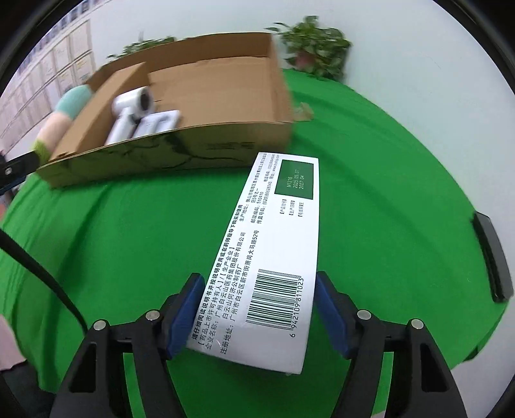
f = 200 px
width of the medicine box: 5.7 cm
